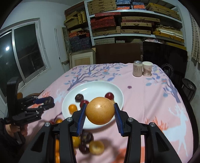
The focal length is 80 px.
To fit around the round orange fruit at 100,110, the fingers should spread 40 mm.
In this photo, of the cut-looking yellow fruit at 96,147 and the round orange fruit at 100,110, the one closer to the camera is the round orange fruit.
